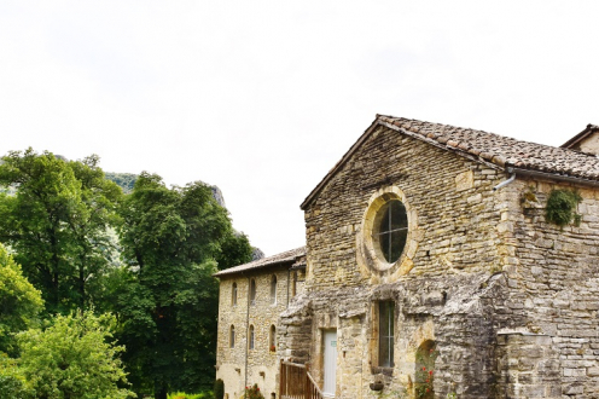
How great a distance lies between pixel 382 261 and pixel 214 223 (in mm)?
21657

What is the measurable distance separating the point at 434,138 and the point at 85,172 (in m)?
29.6

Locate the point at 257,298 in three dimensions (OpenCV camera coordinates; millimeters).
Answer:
(-1973, 4678, 28798)

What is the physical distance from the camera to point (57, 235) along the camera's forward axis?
1283 inches

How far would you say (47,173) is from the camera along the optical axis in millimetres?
32515

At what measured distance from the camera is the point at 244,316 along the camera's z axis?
29.7 metres

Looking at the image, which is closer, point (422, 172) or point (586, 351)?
point (586, 351)

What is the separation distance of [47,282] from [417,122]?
25.8 meters

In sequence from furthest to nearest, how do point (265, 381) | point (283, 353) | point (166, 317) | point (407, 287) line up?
point (166, 317), point (265, 381), point (283, 353), point (407, 287)

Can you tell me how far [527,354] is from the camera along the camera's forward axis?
33.5ft

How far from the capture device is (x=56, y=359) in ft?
66.7

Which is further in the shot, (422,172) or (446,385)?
(422,172)

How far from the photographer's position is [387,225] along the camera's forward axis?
47.0 ft

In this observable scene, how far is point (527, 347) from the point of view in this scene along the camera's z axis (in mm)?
10236

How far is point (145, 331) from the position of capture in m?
32.2

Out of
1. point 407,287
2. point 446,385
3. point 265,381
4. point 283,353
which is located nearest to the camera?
point 446,385

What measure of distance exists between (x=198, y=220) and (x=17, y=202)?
30.7 feet

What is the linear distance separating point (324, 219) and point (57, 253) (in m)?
21.5

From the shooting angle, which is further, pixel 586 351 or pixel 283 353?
pixel 283 353

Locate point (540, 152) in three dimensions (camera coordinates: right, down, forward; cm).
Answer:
(518, -100, 1302)

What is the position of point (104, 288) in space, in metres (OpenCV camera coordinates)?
(-11.10, 5.07, 34.72)

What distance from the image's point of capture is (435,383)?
1076 cm

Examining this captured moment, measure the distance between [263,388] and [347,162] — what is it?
15449mm
